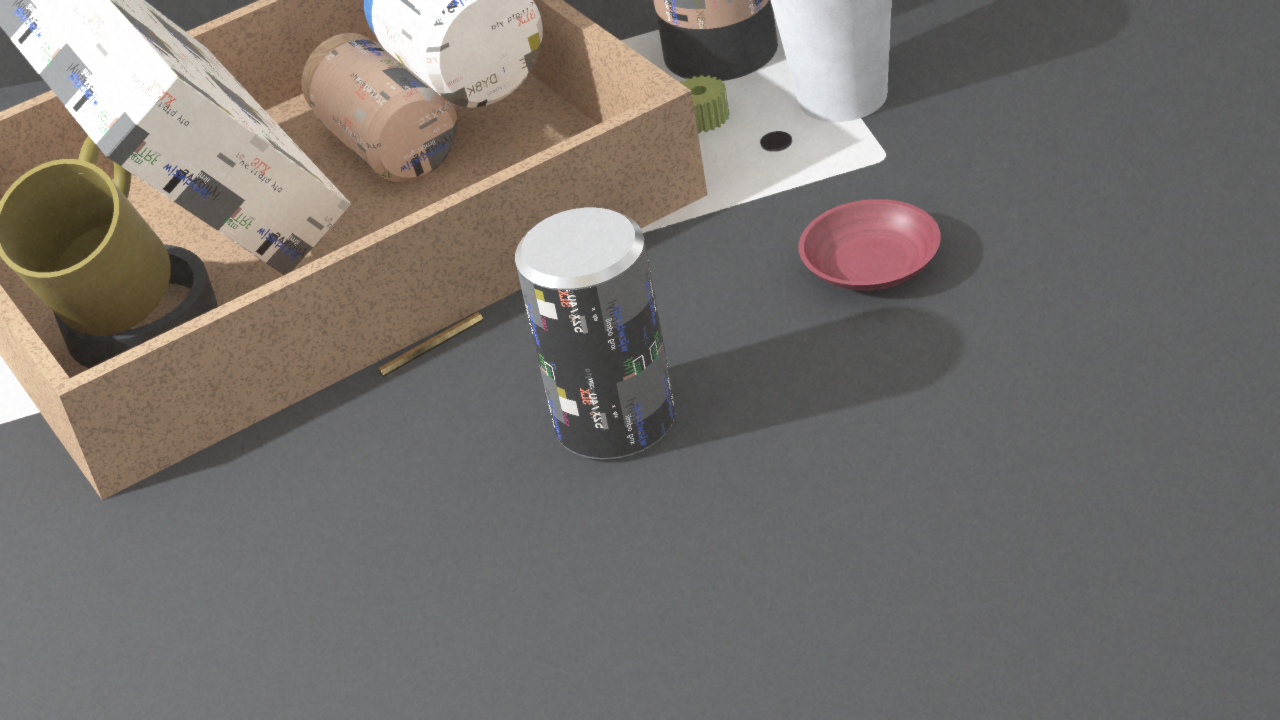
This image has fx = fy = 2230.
Tell me how far into the scene the can seen at (596, 332) sits, measured from the camera. Roughly 3.7 ft from the viewpoint.
I want to know how far the box seen at (178, 121) is from the camera. I'd estimate 3.9 ft.
How far back from the lens is the mug seen at (69, 230)? Looks like 4.3 ft.
How far do you reckon the jar seen at (378, 107) is from the mug seen at (69, 230)? approx 0.7 ft
